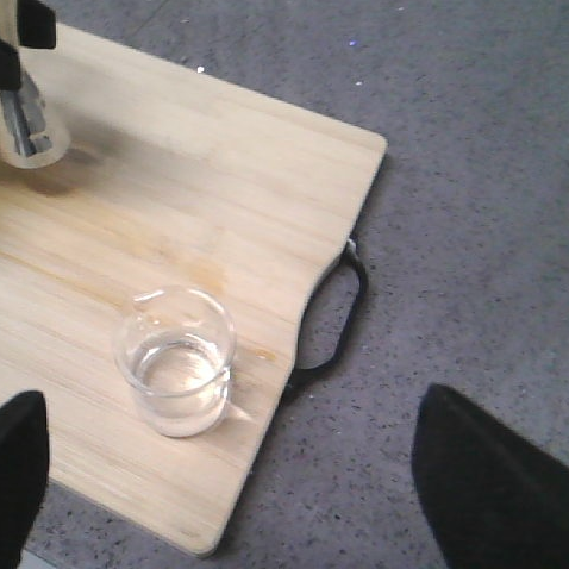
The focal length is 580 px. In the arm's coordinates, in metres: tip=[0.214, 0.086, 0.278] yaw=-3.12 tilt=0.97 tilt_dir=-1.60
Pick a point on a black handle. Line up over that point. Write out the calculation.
Black handle: at (301, 377)
Going straight down, the gripper lands at: (217, 559)
Error right in the image ≈ 0.043 m
Error up in the image ≈ 0.082 m
Image right, in the arm's axes = (cos(yaw), sin(yaw)) = (cos(-3.12), sin(-3.12)) = (-1.000, -0.022)
Image up, in the arm's axes = (-sin(yaw), cos(yaw)) = (0.022, -1.000)
Move = error right × image right + error up × image up = 0.043 × (-1.000, -0.022) + 0.082 × (0.022, -1.000) = (-0.041, -0.083) m
New position = tip + move = (0.214, 0.086) + (-0.041, -0.083) = (0.173, 0.003) m
Length of the move = √((-0.041)² + (-0.083)²) = 0.093 m
Lined up before moving (within 0.02 m)? 0.093 ≥ 0.02, so no
